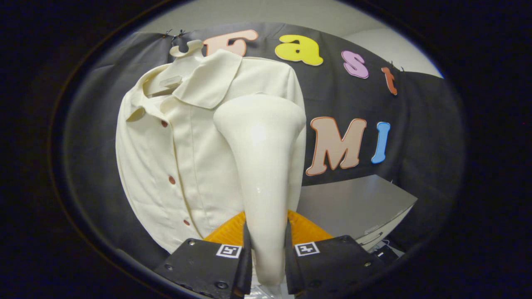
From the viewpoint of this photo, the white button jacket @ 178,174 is 17.0 centimetres away.
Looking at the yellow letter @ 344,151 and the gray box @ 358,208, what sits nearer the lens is the gray box.
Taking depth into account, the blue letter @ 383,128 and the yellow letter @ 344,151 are 37.2 centimetres apart.
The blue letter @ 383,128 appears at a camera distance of 60.3 centimetres.
